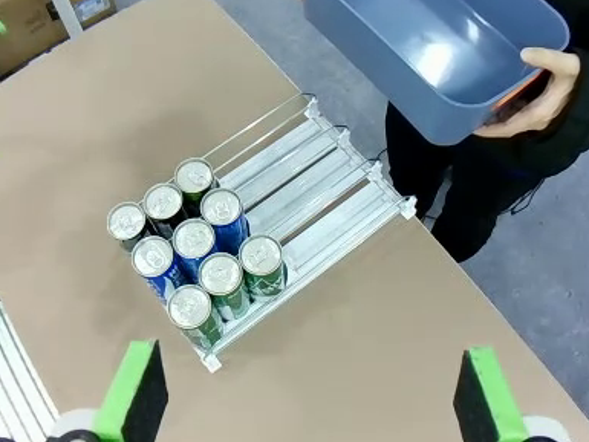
Query: Estimate the real-world distance between the dispenser @ (318, 184) and the empty blue tub @ (433, 14). (Unit: mm) Number only.
Result: 310
Query: Tell me the distance from the viewpoint to the cans @ (198, 245). (Unit: mm) Number only.
Result: 649
Query: Which one's nearer, the spot at pixel (545, 323) or the dispenser @ (318, 184)?
Result: dispenser @ (318, 184)
Query: How far does the empty blue tub @ (433, 14) lie from the point of view of this shot (mm)? Number only.
Result: 644
Query: What's the z-distance of the spot at pixel (31, 19) from the camera (mm)? Number only.
Result: 1870
Query: quick q: the spot at pixel (358, 48) under 1400 millimetres from the cam? Return a boolean.
Result: True
Query: What's the depth of the spot at pixel (230, 247) in this frame (mm)? Number only.
Result: 721
